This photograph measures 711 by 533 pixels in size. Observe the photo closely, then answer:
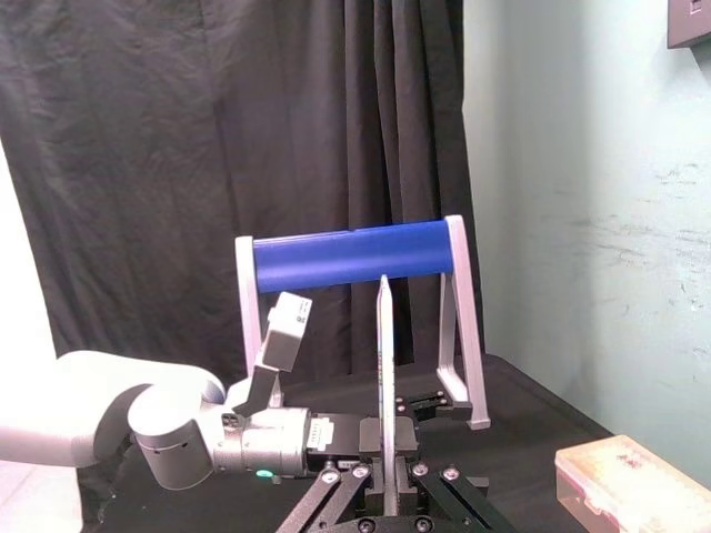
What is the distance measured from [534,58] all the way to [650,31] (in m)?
0.310

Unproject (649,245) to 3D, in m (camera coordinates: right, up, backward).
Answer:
(0.510, 0.049, -0.764)

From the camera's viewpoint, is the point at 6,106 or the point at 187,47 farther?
the point at 6,106

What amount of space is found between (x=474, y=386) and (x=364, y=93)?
752 millimetres

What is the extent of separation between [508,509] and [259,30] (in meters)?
1.207

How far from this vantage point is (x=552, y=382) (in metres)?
1.112

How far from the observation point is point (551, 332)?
1085 mm

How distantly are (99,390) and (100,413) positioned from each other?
2.5 cm

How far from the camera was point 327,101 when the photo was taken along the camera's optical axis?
1.129 metres

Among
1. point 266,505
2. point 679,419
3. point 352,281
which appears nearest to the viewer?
point 266,505

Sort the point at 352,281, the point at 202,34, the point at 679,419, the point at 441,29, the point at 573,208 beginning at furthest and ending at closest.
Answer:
the point at 202,34, the point at 573,208, the point at 441,29, the point at 679,419, the point at 352,281

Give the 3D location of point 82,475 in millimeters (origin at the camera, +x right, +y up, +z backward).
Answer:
(-820, -599, -1281)

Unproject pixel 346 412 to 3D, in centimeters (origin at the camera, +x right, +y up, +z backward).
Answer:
(-2.1, -20.8, -65.3)

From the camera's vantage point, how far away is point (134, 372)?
1.360 ft

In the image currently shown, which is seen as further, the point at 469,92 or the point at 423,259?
the point at 469,92

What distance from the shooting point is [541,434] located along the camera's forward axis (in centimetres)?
55.0

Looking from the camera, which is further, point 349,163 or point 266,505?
point 349,163

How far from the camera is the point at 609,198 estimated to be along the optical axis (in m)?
0.836

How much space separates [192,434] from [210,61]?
1.116 m

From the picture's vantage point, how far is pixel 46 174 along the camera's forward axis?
1293 millimetres

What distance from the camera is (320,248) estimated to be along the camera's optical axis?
1.853 ft

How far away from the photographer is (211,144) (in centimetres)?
122.0

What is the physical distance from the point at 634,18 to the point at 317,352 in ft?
3.273
